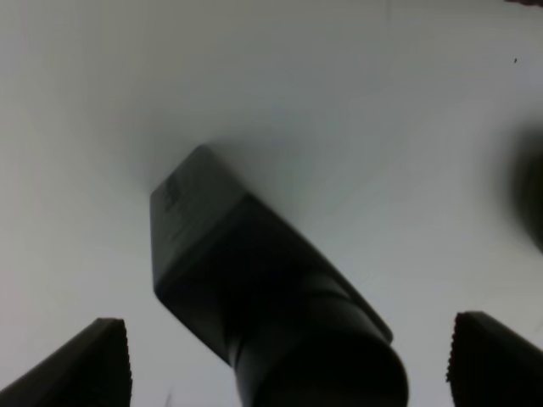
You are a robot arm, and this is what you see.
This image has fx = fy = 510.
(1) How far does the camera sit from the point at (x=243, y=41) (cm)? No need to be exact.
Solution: 22
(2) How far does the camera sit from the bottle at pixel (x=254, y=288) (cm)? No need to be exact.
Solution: 13
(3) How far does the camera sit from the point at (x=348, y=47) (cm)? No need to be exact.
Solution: 23
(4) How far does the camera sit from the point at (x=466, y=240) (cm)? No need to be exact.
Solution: 27
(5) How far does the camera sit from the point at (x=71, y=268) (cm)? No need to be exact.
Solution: 22
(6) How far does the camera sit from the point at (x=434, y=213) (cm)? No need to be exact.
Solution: 26
